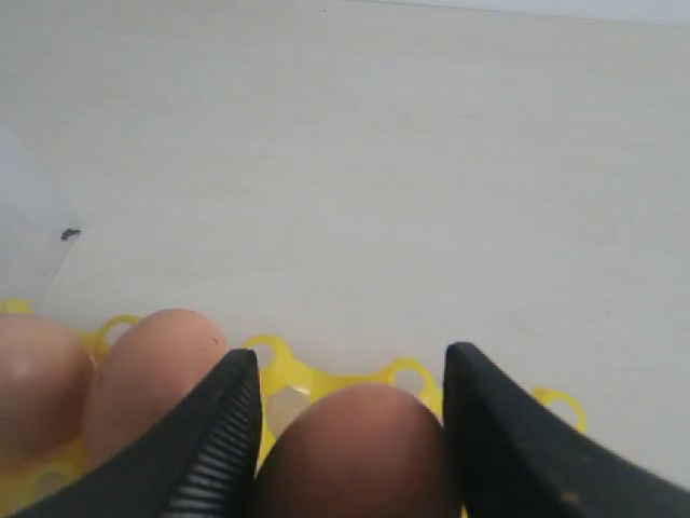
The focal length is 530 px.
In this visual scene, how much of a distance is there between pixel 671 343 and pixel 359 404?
180 mm

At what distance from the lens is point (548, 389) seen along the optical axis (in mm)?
213

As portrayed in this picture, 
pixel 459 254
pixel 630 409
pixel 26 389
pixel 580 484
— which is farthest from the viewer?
pixel 459 254

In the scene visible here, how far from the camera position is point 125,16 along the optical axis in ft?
1.08

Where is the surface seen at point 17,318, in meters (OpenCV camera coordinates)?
(-0.098, 0.024, 0.161)

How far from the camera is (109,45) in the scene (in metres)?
0.32

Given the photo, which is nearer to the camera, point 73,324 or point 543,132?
point 73,324

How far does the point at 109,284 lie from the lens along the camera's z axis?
0.23 metres

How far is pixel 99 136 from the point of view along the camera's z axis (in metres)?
0.28

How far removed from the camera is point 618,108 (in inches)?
11.53

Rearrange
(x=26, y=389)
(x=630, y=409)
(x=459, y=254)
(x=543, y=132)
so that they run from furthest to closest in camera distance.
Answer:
(x=543, y=132)
(x=459, y=254)
(x=630, y=409)
(x=26, y=389)

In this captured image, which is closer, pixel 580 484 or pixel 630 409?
pixel 580 484

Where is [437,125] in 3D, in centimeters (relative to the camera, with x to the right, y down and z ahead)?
(5.0, -6.1, 28.5)

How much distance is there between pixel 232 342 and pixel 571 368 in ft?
0.46

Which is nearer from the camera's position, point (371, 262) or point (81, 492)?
point (81, 492)

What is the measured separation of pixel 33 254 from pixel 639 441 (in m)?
0.26

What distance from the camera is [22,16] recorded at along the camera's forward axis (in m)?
0.33

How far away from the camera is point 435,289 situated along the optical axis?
23.5 centimetres

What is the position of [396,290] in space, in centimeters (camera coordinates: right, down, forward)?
(2.3, 2.3, 23.5)

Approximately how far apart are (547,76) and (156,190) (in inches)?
8.78

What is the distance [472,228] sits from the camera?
0.828 ft

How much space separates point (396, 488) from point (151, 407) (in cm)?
7.7

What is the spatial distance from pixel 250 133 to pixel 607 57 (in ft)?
0.69
